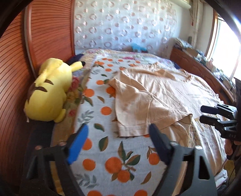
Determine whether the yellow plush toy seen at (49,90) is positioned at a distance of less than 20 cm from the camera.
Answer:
no
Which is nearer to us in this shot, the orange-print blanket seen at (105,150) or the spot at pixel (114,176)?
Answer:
spot at pixel (114,176)
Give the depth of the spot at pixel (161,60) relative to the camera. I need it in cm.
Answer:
120.6
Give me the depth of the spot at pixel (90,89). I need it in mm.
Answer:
211
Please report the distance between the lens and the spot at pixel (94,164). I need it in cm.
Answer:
10.7
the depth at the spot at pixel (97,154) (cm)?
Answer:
11.8
